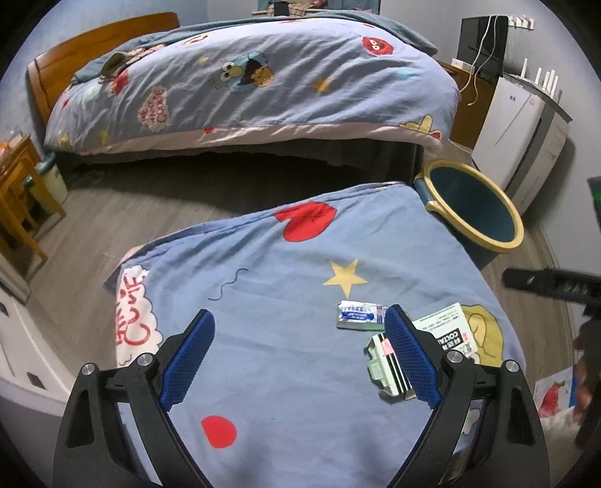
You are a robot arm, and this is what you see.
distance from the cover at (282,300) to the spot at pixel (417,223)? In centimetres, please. 24.2 centimeters
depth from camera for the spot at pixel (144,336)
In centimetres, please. 21.4 centimeters
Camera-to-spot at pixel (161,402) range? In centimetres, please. 5.2 centimeters
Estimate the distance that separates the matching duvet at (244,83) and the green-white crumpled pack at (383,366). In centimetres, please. 62.3 centimeters
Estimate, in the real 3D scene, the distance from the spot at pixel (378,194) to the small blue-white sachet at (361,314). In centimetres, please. 21.8 centimeters
